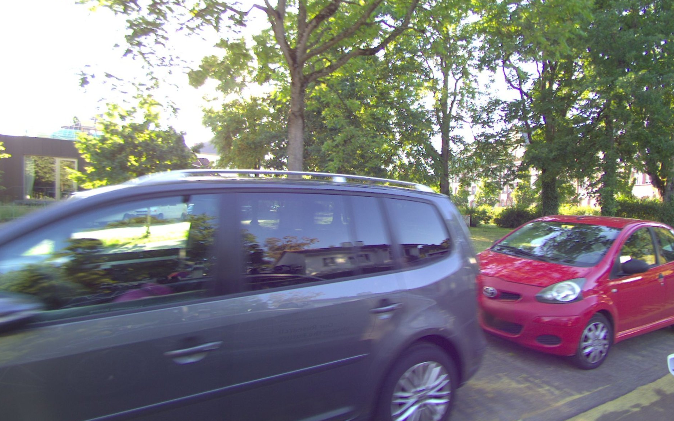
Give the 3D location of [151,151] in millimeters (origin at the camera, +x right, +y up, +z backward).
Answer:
(-7186, 2171, -13867)

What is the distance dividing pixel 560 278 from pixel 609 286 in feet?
1.88

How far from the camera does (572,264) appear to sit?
3791 mm

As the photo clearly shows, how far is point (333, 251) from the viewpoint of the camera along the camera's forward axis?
7.07ft

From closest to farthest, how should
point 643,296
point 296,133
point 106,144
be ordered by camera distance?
point 643,296
point 296,133
point 106,144

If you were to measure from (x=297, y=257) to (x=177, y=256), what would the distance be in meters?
0.99

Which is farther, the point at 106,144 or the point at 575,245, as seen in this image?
the point at 106,144

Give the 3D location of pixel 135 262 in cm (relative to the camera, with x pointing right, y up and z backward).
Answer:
(-160, -39, -283)

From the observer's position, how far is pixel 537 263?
385cm

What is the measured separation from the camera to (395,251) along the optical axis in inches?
84.8

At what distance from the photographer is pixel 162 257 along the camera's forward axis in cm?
289

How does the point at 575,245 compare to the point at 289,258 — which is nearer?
the point at 289,258

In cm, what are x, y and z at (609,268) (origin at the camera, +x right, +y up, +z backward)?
(287, -59, -372)

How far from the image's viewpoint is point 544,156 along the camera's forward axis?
47.5 ft

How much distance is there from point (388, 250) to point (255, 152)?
2298 cm

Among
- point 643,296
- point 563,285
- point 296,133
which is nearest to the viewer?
point 563,285

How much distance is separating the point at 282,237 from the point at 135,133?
1402cm

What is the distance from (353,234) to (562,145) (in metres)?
16.3

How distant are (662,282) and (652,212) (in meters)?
27.8

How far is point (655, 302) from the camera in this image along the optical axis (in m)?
4.11

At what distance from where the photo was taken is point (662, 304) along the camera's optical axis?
4.20 m

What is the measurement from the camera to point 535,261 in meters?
3.89
